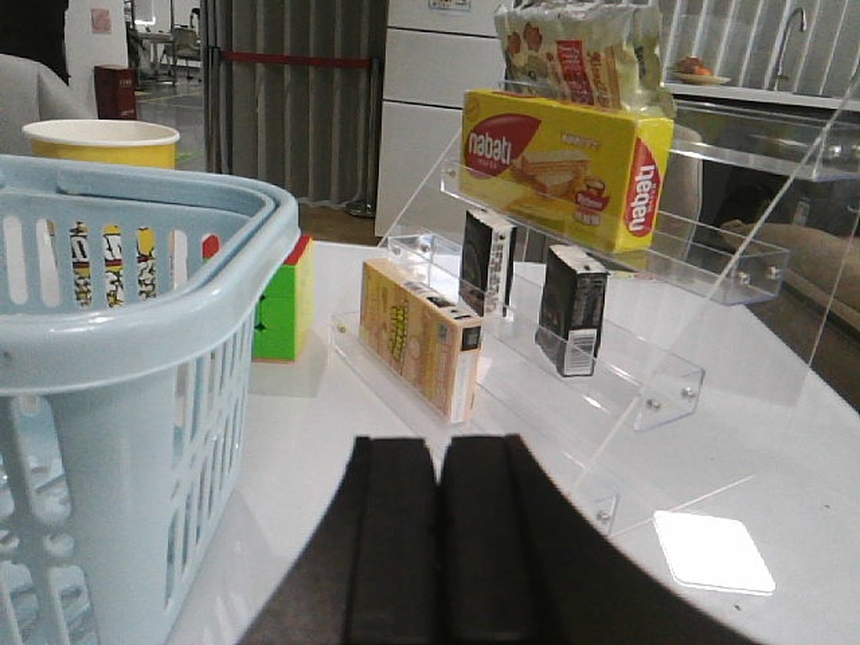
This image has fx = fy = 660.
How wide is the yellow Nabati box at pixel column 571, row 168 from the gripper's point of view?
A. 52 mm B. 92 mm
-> B. 92 mm
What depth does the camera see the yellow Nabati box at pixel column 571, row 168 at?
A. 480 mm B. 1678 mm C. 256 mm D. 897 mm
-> A. 480 mm
